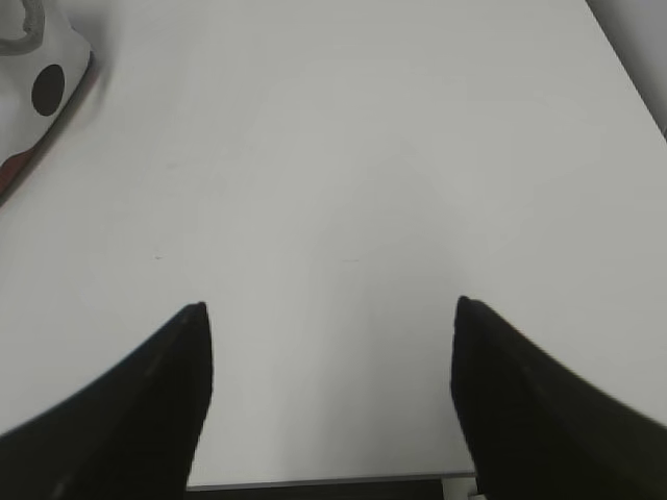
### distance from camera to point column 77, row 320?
Roughly 38.3 cm

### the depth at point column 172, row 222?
Roughly 42.9 cm

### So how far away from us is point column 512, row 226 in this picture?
Roughly 40.3 cm

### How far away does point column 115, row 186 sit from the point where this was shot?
Roughly 45.6 cm

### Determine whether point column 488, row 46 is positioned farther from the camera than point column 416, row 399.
Yes

